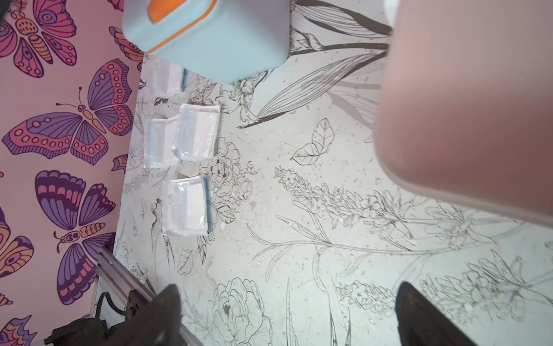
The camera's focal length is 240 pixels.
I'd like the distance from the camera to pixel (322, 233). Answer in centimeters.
27.8 centimeters from the camera.
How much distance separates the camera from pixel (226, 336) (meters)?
0.363 meters, roughly.
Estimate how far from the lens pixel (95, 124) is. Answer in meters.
It's roughly 0.621 meters from the lens.
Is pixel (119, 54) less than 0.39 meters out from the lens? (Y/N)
N.
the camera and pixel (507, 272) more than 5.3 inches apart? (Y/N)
Y.
